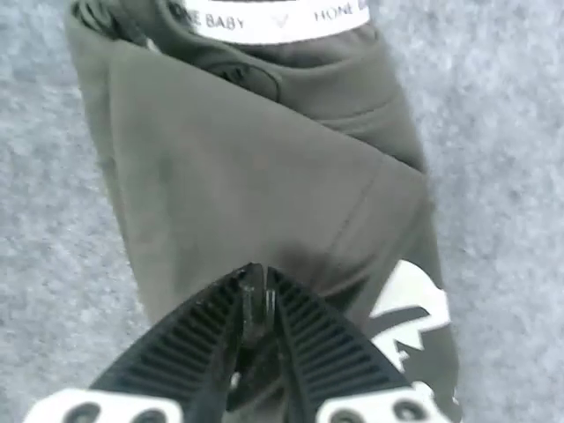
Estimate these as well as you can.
**Question:** Can you measure pixel (x=29, y=399) to pixel (x=451, y=256) in mm?
**Answer:** Straight-line distance, pixel (x=29, y=399) to pixel (x=451, y=256): 187mm.

**Question:** how far away is pixel (x=21, y=374) from the camera in this shot
In mm, please.
**Answer:** Pixel (x=21, y=374) has a depth from the camera of 160mm.

**Question:** If I'm looking through this camera, how far away is pixel (x=48, y=173) in mm?
**Answer:** As far as I can tell, pixel (x=48, y=173) is 140mm from the camera.

**Question:** pixel (x=440, y=123) further than 400mm from cam
**Answer:** No

